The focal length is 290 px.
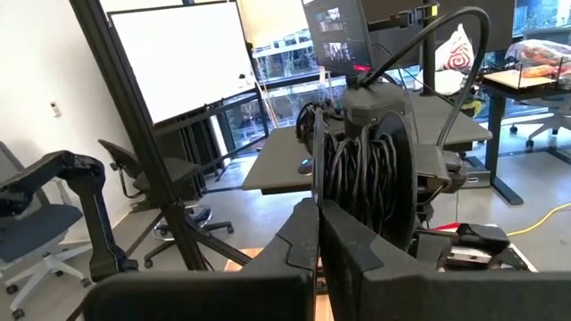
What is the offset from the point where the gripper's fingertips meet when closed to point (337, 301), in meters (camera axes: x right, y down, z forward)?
(0.002, 0.020, -0.031)

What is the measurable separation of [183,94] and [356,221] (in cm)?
277.0

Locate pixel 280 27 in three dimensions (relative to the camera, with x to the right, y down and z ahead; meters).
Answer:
(-0.112, -1.431, 3.060)

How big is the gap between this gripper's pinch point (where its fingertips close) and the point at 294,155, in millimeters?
1022

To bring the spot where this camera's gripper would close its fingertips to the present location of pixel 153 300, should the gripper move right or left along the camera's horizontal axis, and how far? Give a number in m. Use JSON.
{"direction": "left", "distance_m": 0.027}

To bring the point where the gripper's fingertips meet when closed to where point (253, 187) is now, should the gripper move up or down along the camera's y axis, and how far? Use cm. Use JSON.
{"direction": "down", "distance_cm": 7.1}

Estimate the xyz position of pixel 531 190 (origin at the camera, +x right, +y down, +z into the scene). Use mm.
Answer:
(1771, 215, 2102)

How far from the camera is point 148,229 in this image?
2556mm

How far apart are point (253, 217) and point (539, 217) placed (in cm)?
201.7

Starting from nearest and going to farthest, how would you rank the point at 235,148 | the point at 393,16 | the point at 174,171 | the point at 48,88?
the point at 393,16, the point at 174,171, the point at 48,88, the point at 235,148

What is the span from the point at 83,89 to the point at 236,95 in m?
1.360

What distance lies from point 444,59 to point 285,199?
1.970 meters

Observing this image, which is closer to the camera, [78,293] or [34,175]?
[34,175]

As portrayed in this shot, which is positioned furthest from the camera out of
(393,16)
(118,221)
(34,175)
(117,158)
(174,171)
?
(118,221)

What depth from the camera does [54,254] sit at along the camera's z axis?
2154mm

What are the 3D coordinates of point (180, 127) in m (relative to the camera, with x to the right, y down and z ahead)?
(-1.018, -0.308, 2.651)

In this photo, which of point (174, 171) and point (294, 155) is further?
point (174, 171)

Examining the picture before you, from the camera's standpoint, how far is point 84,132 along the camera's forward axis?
8.209 feet

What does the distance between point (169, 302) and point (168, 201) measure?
2.087 feet

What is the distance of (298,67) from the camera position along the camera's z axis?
322.0cm

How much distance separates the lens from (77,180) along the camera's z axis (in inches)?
27.50

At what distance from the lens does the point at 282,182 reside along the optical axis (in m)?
0.958

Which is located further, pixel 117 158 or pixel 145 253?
pixel 145 253

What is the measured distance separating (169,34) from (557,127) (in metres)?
3.614

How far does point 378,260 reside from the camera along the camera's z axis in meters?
0.061

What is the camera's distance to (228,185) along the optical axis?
10.090ft

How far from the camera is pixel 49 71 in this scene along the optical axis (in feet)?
7.484
